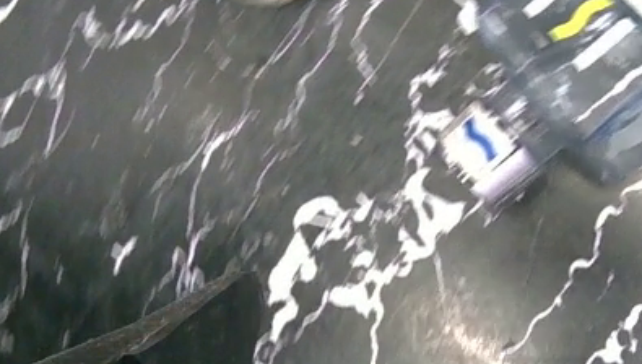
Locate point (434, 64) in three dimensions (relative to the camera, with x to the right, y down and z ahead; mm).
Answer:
(48, -49, 292)

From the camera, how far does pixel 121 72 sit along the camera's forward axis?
0.352 meters

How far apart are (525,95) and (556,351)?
118 mm

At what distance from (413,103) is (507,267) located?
7.9 cm

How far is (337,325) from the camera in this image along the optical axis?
308 mm

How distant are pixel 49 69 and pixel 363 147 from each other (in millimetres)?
163

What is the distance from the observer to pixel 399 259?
0.974 feet

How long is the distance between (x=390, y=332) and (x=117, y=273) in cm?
13.4

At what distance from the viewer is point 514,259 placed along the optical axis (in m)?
0.278

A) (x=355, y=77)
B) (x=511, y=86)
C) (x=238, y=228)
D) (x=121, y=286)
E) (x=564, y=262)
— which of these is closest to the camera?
(x=511, y=86)

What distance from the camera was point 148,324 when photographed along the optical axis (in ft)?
0.378

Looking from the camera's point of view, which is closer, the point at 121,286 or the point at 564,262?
the point at 564,262

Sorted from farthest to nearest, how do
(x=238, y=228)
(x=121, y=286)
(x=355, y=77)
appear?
(x=121, y=286), (x=238, y=228), (x=355, y=77)

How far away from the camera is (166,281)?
13.41 inches

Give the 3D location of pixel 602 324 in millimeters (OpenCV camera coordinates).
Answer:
(111, 57, 263)

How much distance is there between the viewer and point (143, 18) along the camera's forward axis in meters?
0.347

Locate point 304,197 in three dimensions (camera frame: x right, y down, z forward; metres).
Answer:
(-0.006, 0.007, 0.314)

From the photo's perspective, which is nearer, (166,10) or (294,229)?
(294,229)

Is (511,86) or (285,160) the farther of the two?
(285,160)

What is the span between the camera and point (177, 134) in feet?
1.113

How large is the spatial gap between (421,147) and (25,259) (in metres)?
0.204

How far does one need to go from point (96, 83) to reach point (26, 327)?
4.82 inches

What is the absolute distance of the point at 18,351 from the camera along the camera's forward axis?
37.2 cm
